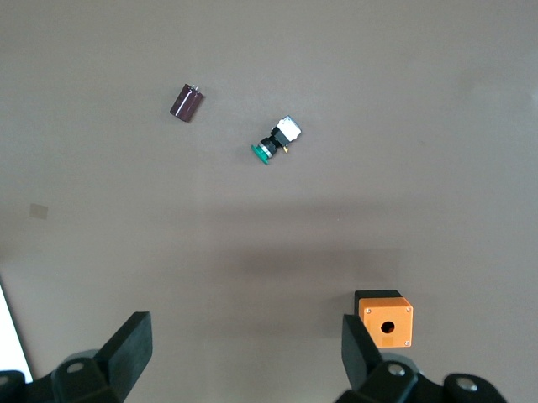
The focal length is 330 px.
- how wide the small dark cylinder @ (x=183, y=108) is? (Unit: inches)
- 1.2 in.
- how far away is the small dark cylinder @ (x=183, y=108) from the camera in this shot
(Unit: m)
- 0.502 m.
